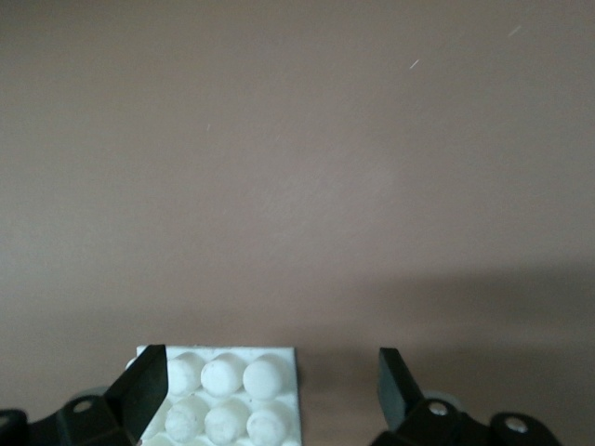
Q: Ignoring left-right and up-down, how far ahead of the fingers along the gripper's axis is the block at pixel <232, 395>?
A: Looks like 8.0 centimetres.
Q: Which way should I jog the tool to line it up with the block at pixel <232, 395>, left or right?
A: I'd say left.
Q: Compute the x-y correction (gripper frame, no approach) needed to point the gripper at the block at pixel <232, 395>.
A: It's 3.5 centimetres to the left and 7.0 centimetres down in the gripper's frame.
